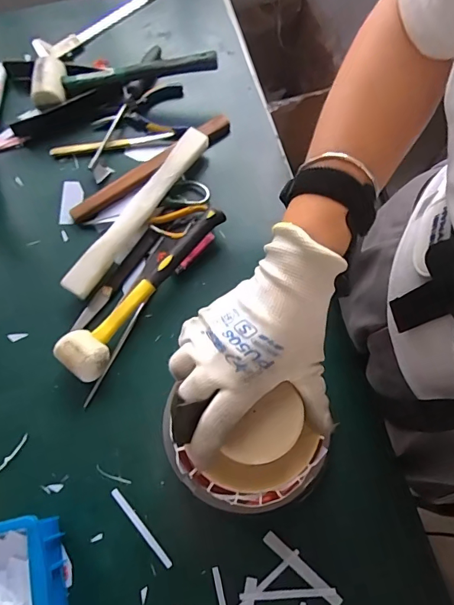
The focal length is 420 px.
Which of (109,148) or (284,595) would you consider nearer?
(284,595)

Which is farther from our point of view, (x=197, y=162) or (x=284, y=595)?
(x=197, y=162)

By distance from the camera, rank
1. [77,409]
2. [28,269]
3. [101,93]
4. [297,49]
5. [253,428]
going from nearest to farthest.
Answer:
[253,428] < [77,409] < [28,269] < [101,93] < [297,49]

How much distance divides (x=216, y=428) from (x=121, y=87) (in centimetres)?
62.7

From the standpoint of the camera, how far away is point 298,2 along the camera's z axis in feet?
4.209

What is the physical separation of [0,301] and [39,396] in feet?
0.496

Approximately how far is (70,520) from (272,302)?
0.404 metres

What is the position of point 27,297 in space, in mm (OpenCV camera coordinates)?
(-278, -4, 609)

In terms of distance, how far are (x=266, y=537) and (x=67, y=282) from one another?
40.7cm

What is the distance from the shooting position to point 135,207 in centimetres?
61.8

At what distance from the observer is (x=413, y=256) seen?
1.212ft

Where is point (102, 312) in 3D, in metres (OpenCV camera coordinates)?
(-0.169, 0.016, 0.590)

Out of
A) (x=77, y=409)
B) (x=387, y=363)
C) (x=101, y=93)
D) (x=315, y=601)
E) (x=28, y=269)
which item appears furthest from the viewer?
(x=101, y=93)

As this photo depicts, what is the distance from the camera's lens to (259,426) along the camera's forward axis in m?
0.295

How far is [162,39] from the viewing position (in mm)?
776

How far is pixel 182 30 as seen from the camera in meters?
0.781

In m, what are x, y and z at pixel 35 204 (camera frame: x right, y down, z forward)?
(-0.286, -0.144, 0.663)

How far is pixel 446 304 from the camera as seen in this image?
0.320m

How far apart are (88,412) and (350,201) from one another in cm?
42.0

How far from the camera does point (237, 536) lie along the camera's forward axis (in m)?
0.486

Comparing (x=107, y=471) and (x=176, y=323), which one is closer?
(x=107, y=471)

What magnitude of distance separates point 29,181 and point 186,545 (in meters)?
0.564

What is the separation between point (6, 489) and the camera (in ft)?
1.690
